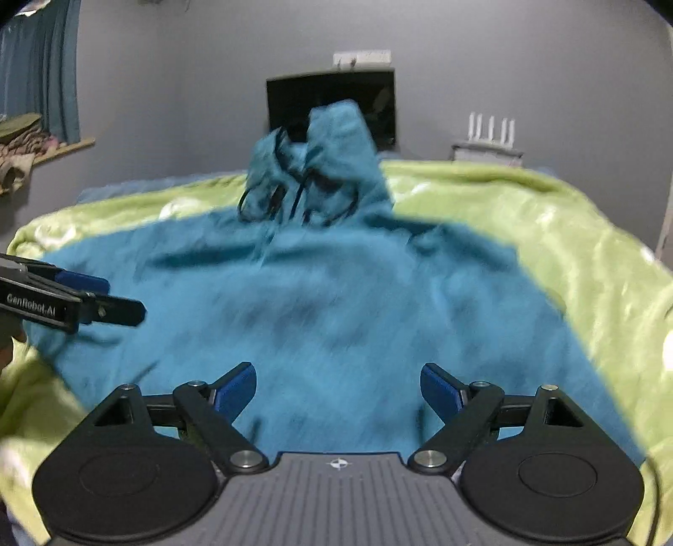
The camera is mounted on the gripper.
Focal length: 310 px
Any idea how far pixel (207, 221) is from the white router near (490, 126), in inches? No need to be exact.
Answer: 73
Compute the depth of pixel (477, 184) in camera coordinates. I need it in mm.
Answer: 628
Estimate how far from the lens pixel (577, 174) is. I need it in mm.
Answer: 1508
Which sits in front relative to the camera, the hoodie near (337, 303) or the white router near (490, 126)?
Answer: hoodie
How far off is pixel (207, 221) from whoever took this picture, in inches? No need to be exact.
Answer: 20
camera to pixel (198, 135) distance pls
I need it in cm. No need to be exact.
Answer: 202
